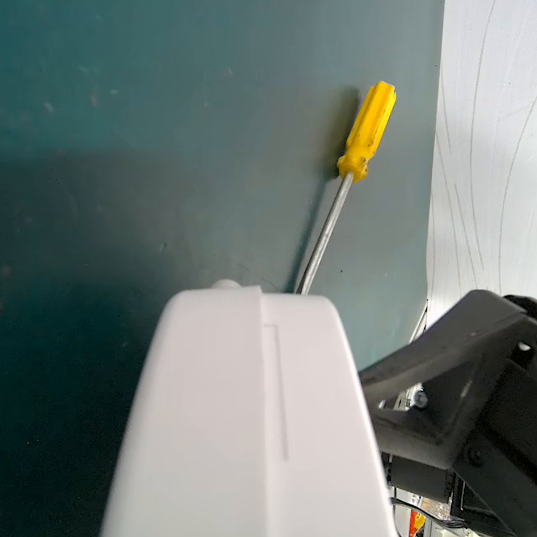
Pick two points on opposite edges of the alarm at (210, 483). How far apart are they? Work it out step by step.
Real span ≈ 4.0 cm
Edges: (112, 483), (385, 483)
Span in pixels = 385 − 112 = 273 px
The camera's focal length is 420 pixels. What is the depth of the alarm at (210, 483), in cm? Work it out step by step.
Depth = focal length × real span / span in pixels = 420 × 4.0 / 273 = 6.2 cm
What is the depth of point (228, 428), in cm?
6.7
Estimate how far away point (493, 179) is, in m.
0.559
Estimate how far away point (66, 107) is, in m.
0.084
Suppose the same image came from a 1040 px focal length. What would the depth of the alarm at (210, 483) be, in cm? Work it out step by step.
Depth = focal length × real span / span in pixels = 1040 × 4.0 / 273 = 15.2 cm
